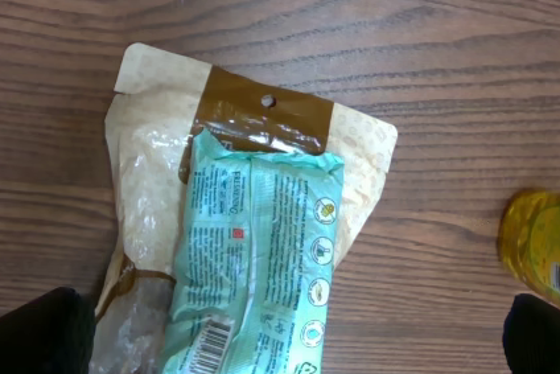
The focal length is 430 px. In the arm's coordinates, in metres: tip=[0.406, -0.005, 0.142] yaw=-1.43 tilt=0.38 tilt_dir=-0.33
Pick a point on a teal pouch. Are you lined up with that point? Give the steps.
Teal pouch: at (263, 196)
Going straight down, the gripper lands at: (250, 207)
Error right in the picture ≈ 0.006 m
Error up in the picture ≈ 0.004 m
Picture right, in the arm's axes = (cos(yaw), sin(yaw)) = (cos(-1.43), sin(-1.43)) = (0.140, -0.990)
Picture up, in the arm's axes = (-sin(yaw), cos(yaw)) = (0.990, 0.140)
Move = error right × picture right + error up × picture up = 0.006 × (0.140, -0.990) + 0.004 × (0.990, 0.140) = (0.005, -0.005) m
New position = tip + move = (0.406, -0.005) + (0.005, -0.005) = (0.411, -0.010) m
Distance to move = √(0.005² + (-0.005)²) = 0.007 m
Lined up (within 0.02 m)? 0.007 < 0.02, so yes
